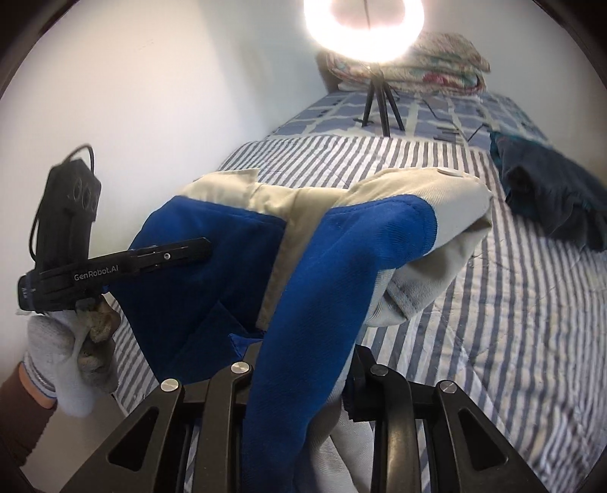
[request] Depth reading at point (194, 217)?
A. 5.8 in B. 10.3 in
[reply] A.
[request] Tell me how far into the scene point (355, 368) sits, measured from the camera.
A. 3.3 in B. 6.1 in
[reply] A.
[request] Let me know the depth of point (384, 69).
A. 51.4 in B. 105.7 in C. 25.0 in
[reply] C.
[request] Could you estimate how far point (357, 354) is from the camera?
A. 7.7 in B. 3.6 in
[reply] B.
